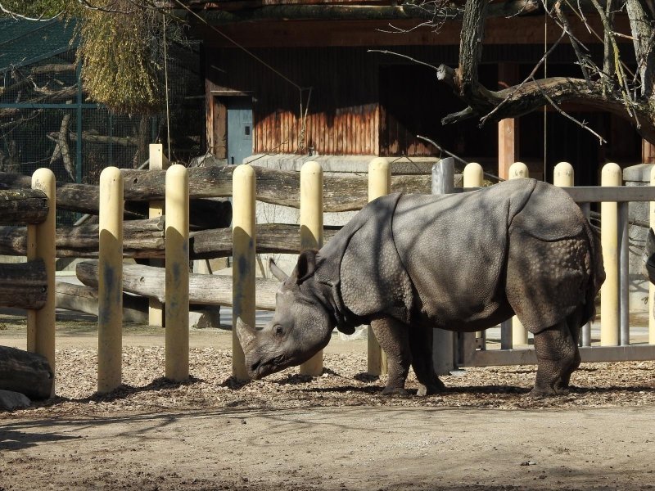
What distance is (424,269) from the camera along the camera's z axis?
1517 cm

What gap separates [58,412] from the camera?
14.9 metres

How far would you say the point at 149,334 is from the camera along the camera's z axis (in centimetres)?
2333

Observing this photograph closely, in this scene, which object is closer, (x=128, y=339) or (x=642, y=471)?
(x=642, y=471)

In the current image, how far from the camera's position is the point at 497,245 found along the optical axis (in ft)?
48.8

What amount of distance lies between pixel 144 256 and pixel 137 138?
12775mm

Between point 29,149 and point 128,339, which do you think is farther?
point 29,149

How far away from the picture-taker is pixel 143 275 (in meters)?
23.9

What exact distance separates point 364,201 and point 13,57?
1737 cm

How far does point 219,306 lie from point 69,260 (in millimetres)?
11888

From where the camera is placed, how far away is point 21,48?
37270 mm

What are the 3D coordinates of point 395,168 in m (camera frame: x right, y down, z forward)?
(0.84, -0.96, 29.20)

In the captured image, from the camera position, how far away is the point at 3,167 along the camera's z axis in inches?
1447

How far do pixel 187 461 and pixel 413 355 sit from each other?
4.86 metres

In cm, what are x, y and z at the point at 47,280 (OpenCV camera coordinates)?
(-190, 24, 1594)

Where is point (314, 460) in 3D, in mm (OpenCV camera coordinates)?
(-61, 1032, 11277)

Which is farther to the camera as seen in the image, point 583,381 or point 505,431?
point 583,381

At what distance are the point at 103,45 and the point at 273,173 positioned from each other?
1132 cm

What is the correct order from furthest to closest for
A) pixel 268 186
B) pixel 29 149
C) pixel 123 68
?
pixel 29 149, pixel 123 68, pixel 268 186

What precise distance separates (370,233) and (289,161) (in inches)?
616

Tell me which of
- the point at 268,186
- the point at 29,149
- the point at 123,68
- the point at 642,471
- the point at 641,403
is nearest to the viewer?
the point at 642,471

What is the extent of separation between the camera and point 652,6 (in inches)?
658

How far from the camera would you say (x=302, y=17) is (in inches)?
1103
